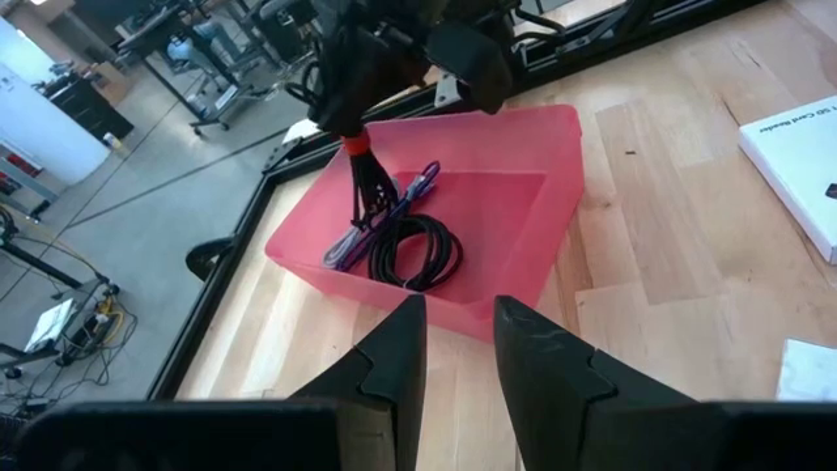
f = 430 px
fingers to the purple strap at [391, 208] how far
Answer in mm. Digits only.
=> 311
